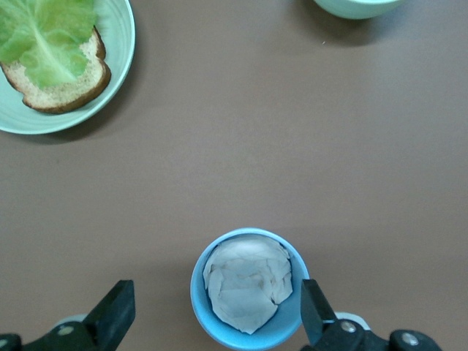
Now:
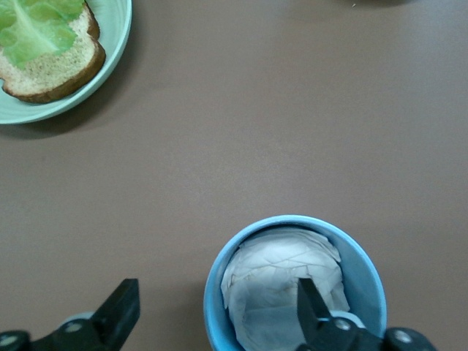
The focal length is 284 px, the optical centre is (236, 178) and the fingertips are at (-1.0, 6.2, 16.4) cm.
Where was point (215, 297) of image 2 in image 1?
[198, 281]
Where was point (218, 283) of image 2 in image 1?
[201, 271]
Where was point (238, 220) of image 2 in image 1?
[219, 219]
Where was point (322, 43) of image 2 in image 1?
[295, 74]
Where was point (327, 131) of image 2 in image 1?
[294, 150]
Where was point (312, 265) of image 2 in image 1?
[270, 259]
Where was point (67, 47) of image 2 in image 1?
[80, 71]
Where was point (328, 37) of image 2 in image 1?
[301, 69]
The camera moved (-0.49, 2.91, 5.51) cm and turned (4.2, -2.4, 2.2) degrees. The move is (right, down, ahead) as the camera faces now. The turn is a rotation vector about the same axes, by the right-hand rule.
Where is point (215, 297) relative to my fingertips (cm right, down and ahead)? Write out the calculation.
Same point in image 1: (198, 281)
Lens distortion: small
Without the rotation = (198, 281) rotated by (-4.2, 2.4, -2.2) degrees = (214, 306)
Disparity in y = 306 − 297 = 9 px, too small to triangulate
Estimated depth ≈ 16.6 cm
Right of the camera = (x − centre x) × depth / focal length = (215 − 236) × 16.6 / 284 = -1.2 cm
Down from the camera = (y − centre y) × depth / focal length = (297 − 178) × 16.6 / 284 = 7.0 cm
Offset = (right, down, depth) − fingertips = (-1.2, 7.0, 16.6) − (-1.0, 6.2, 16.4) = (-0.2, 0.8, 0.2) cm
Between the fingers? yes
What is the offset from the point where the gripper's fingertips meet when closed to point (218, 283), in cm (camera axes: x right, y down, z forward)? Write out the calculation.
Same point in image 1: (201, 271)
Lens distortion: small, but the parallax is too slight for a reliable depth
Estimated depth ≈ 16.8 cm
Right of the camera = (x − centre x) × depth / focal length = (218 − 236) × 16.8 / 284 = -1.1 cm
Down from the camera = (y − centre y) × depth / focal length = (283 − 178) × 16.8 / 284 = 6.2 cm
Offset = (right, down, depth) − fingertips = (-1.1, 6.2, 16.8) − (-1.0, 6.2, 16.4) = (-0.1, 0.0, 0.4) cm
Between the fingers? yes
